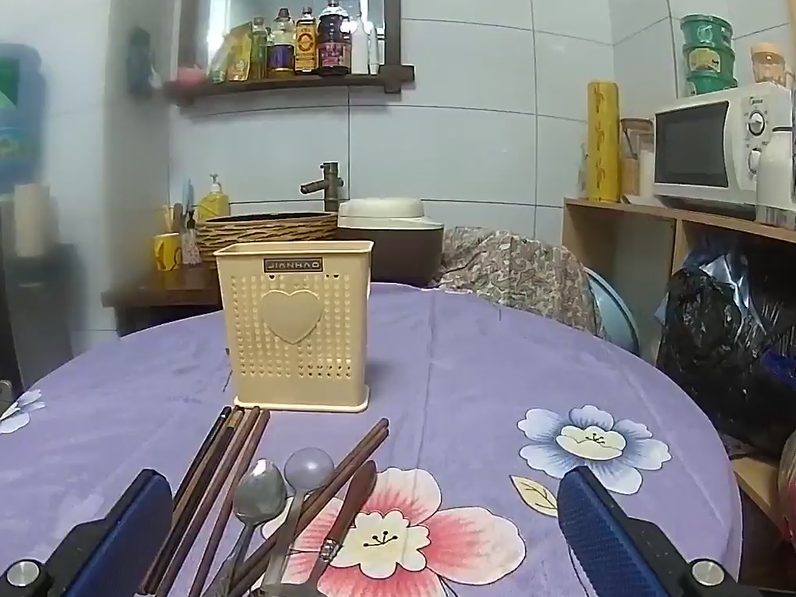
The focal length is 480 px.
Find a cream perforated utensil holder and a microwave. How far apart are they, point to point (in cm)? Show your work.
Cream perforated utensil holder: at (294, 298), depth: about 41.3 cm
Microwave: at (710, 139), depth: about 73.7 cm
Gap across the image: about 86.1 cm
Depth gap = 73.7 - 41.3 = 32.4 cm
Total distance = sqrt(gap across the image^2 + depth gap^2) = sqrt(86.1^2 + 32.4^2) = 92.0 cm
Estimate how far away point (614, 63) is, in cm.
123.9
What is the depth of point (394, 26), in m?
1.223
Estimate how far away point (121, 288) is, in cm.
108.6
